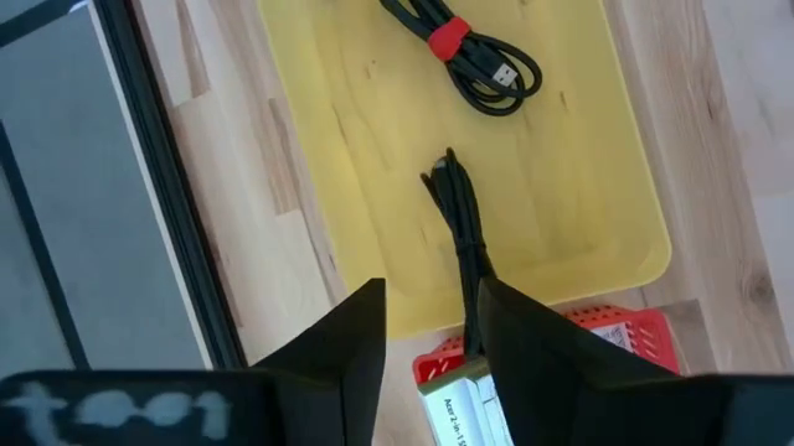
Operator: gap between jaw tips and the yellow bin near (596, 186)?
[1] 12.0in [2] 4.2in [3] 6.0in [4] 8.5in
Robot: [4] 8.5in
